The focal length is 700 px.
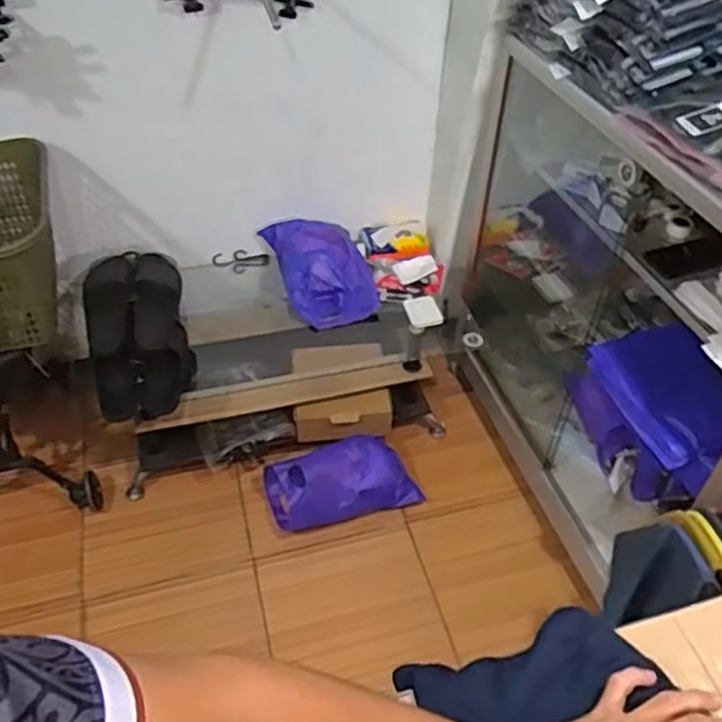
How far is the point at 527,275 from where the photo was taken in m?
1.96

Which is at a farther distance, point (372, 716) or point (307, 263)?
point (307, 263)

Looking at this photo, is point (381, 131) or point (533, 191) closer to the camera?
point (381, 131)

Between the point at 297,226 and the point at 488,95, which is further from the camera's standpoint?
the point at 297,226

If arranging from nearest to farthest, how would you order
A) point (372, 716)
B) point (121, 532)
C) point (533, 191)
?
point (372, 716)
point (121, 532)
point (533, 191)

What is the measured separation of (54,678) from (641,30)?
1239 millimetres

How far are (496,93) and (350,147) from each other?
1.331 ft

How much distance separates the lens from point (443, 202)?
193.9 cm

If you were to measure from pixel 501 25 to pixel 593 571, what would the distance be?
1.27 metres

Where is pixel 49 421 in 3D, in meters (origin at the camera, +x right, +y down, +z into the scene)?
(-0.844, 0.163, 1.929)

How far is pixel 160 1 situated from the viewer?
142.6 cm

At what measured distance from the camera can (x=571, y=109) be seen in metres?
1.41

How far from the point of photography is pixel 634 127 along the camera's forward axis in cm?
116.8

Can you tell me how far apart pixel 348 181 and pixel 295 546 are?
37.80 inches

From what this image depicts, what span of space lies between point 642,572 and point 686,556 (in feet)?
0.30

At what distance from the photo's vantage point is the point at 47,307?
57.22 inches

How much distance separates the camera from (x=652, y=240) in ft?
4.51

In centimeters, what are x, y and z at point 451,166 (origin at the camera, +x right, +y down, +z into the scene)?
(24.4, -52.6, 187.2)

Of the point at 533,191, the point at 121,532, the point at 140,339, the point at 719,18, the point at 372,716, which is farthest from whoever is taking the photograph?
the point at 533,191

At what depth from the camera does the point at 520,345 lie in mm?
1983

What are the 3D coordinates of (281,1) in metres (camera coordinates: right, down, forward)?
(-0.175, -0.794, 1.517)

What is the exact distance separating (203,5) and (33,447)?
122.6 centimetres

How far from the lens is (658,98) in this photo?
3.819ft
